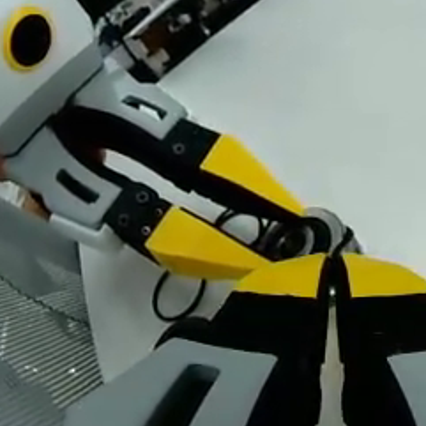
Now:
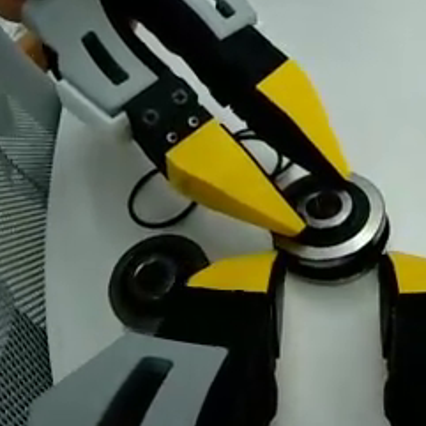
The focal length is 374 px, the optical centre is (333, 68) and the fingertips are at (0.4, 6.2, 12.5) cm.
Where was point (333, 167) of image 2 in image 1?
[287, 210]
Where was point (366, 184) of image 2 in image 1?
[322, 212]
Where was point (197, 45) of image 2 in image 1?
[153, 155]
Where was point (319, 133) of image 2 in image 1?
[264, 186]
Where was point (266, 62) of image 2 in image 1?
[202, 144]
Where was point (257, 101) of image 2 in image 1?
[207, 179]
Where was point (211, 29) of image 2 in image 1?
[151, 133]
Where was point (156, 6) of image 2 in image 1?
[111, 136]
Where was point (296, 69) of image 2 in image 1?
[230, 141]
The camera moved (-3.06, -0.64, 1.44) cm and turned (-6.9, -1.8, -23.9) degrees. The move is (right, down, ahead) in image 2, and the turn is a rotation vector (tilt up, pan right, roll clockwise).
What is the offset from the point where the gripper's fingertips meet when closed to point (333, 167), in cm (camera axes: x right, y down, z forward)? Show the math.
Same point in image 1: (287, 210)
Lens distortion: too large to triangulate
Depth by eye: about 13.1 cm
Right of the camera = (x - centre x) * depth / focal length = (333 - 333) * 13.1 / 374 = 0.0 cm
Down from the camera = (y - centre y) * depth / focal length = (167 - 68) * 13.1 / 374 = 3.5 cm
Offset = (right, down, depth) - fingertips = (0.0, 3.5, 13.1) - (0.4, 6.2, 12.5) = (-0.4, -2.7, 0.6) cm
Would the fingertips close on that exact spot? no
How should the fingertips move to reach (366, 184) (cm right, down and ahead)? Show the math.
Same point in image 1: (322, 212)
Lens distortion: small
With the camera's turn undone = (322, 212) rotated by (6.9, 1.8, 23.9) degrees = (287, 150)
Disparity in x = 287 - 366 = -79 px
Pixels from centre = 287 - 333 = -46 px
Depth = (focal length * move right - pixels from centre * move ahead) / disparity = (374 * (-3.06) - (-46) * 1.44) / (-79) = (-1144.44 - (-66.24)) / (-79) = -1078.2 / (-79) = 13.6 cm
Right of the camera: about 1.2 cm
Down from the camera: about 4.4 cm
Offset = (right, down, depth) - fingertips = (1.2, 4.4, 13.6) - (0.4, 6.2, 12.5) = (0.8, -1.8, 1.1) cm
Would the fingertips close on that exact spot? no
